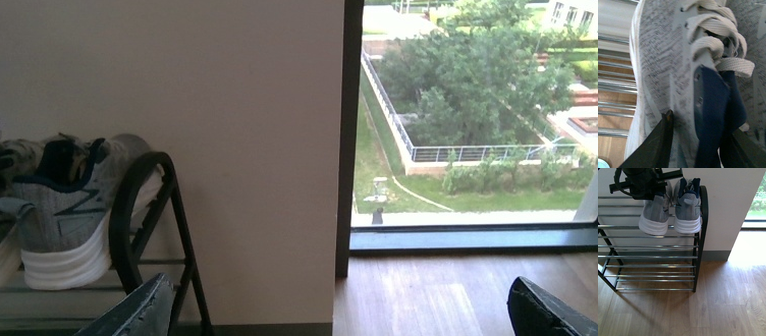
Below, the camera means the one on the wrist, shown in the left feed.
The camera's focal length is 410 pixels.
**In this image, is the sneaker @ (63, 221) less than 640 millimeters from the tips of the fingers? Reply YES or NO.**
YES.

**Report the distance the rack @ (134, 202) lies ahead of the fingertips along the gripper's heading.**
I'd say 11.5 inches.

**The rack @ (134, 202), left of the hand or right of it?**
The answer is left.

